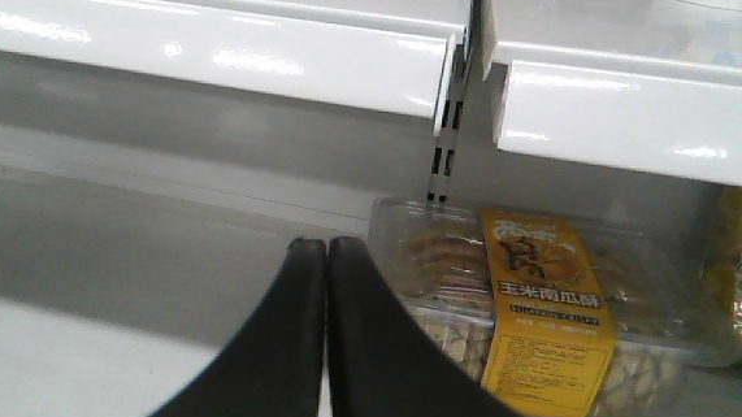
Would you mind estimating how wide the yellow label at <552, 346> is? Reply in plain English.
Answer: 73 mm
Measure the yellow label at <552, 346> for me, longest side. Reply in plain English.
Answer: Looks like 152 mm.
